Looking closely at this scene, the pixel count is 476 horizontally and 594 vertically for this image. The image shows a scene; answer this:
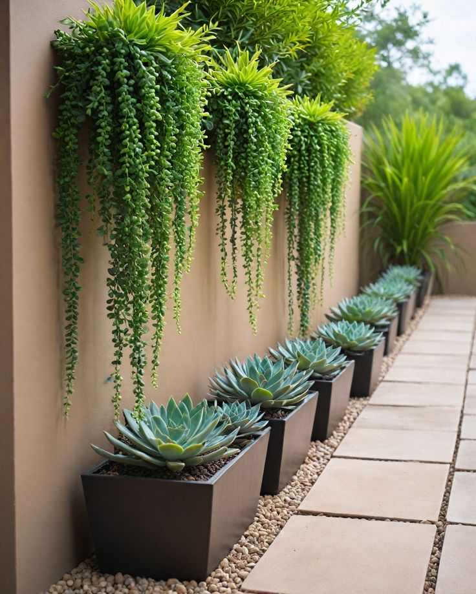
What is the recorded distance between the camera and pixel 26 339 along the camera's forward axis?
1959mm

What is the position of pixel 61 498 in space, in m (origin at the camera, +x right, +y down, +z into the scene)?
(-0.54, 0.62, 2.16)

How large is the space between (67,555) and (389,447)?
5.66 ft

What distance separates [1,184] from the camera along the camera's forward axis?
1883 mm

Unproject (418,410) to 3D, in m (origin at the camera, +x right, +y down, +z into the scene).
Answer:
(1.02, 0.64, 3.99)

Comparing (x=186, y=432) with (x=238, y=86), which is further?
(x=238, y=86)

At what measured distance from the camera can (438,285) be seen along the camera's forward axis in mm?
8844

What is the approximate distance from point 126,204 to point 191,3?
158 centimetres

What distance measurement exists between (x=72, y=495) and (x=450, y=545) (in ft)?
4.06

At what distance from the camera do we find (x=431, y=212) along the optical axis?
7516 mm

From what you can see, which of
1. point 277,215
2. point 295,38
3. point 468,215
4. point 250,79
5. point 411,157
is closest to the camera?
point 250,79

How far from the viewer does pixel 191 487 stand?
6.64 ft

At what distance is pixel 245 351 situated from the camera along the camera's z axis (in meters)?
3.80

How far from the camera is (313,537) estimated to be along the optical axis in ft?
7.92

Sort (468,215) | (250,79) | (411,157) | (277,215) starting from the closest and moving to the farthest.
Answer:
(250,79), (277,215), (411,157), (468,215)

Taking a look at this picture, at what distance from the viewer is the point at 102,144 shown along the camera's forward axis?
6.63 ft

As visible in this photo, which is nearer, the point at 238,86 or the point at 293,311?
the point at 238,86

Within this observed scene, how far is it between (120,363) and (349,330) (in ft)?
7.74

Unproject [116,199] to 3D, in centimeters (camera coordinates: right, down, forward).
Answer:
(-36, -29, 212)

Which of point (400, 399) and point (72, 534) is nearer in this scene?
point (72, 534)

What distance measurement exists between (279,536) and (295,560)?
181mm

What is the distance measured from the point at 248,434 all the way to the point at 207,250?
3.34 ft

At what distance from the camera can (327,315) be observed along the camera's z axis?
15.7ft
